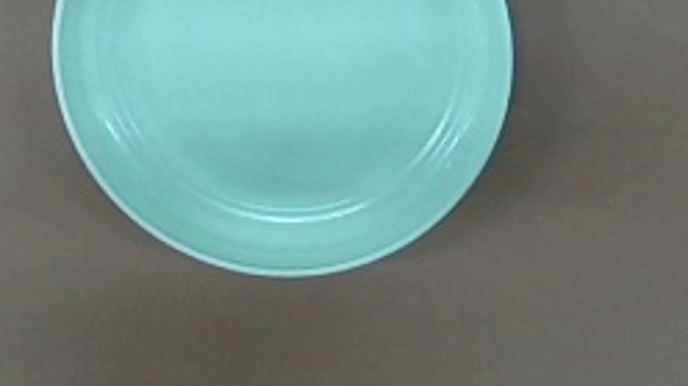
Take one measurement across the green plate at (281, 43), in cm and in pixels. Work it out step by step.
Physical size ≈ 19.7 cm
Edges: (54, 52), (511, 52)
Apparent size = 511 - 54 = 457 px
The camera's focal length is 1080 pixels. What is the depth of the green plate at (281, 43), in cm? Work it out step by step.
Distance = focal length × physical size / apparent size = 1080 × 19.7 / 457 = 46.6 cm
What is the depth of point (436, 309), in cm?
51.1
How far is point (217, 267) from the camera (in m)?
0.513
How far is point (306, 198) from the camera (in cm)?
49.5
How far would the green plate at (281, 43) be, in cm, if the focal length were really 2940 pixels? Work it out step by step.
Distance = focal length × physical size / apparent size = 2940 × 19.7 / 457 = 126.7 cm
